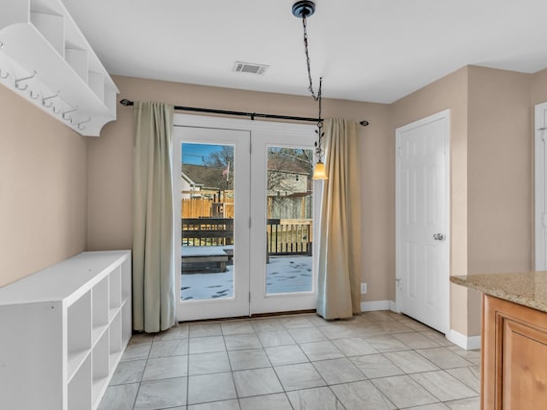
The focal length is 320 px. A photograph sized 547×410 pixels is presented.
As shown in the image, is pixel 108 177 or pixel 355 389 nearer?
pixel 355 389

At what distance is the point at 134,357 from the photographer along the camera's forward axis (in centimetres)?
265

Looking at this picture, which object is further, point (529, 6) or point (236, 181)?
point (236, 181)

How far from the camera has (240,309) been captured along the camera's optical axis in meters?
3.59

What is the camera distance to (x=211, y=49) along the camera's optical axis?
2.70 metres

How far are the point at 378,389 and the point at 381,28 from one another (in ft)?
8.53

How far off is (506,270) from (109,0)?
3920mm

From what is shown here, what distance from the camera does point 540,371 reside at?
1.11m

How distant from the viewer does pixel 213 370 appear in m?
2.49

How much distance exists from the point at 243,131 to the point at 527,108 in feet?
9.19

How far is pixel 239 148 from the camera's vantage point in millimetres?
3574

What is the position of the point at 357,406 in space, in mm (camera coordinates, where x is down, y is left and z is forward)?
(1290, -532, 2070)

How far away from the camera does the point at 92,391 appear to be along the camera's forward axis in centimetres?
199

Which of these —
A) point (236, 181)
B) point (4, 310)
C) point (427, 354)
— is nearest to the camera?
point (4, 310)

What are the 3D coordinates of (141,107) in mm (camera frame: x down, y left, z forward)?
(-986, 1325, 3184)

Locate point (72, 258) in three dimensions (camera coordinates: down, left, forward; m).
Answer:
(0.44, 1.66, 2.60)

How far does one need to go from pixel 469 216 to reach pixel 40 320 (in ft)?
10.7

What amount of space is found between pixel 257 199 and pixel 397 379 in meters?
2.14

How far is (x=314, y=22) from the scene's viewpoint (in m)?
2.30

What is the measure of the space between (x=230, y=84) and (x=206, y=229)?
5.19 ft

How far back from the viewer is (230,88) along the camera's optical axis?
3.53 metres

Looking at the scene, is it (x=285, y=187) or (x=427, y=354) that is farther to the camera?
(x=285, y=187)

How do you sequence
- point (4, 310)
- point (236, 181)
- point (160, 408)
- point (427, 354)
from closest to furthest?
point (4, 310), point (160, 408), point (427, 354), point (236, 181)
